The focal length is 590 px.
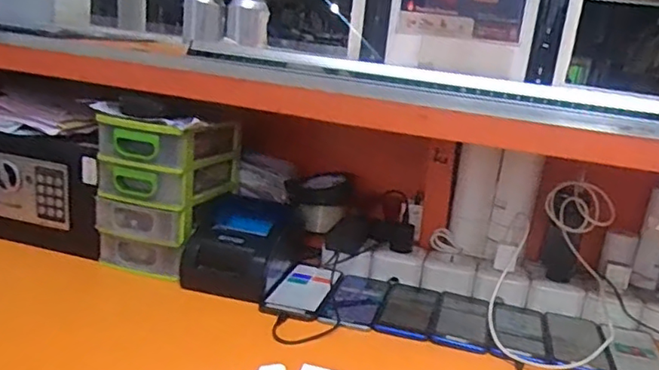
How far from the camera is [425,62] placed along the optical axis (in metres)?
0.980

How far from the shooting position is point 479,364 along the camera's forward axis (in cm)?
70.3

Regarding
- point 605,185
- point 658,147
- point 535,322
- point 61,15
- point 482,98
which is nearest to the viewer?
point 658,147

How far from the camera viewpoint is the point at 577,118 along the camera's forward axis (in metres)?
0.689

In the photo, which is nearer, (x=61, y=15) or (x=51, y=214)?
(x=51, y=214)

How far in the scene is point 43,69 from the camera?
0.909 metres

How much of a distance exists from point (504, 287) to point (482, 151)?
0.231 m

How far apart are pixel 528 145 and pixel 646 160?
13.8cm

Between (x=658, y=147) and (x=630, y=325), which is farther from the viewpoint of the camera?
(x=630, y=325)

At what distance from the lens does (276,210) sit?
39.76 inches

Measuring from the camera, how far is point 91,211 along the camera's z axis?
923 mm

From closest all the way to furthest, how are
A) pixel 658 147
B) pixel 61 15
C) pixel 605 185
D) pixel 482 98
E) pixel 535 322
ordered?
1. pixel 658 147
2. pixel 482 98
3. pixel 535 322
4. pixel 605 185
5. pixel 61 15

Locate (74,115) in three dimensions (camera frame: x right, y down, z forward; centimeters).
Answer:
(-39.1, -10.3, 96.2)

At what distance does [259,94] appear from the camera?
2.800 ft

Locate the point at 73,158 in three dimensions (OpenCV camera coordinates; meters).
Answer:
(-0.404, -0.038, 0.984)

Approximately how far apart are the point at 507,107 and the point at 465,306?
319 millimetres

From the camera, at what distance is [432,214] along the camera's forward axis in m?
1.006

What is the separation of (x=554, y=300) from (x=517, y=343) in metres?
0.170

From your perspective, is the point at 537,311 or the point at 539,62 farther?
the point at 539,62

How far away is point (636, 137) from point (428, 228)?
42.3cm

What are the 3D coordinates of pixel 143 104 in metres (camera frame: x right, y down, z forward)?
(-0.260, -0.110, 0.874)

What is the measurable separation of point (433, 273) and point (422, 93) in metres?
0.289

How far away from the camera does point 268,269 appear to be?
832 millimetres
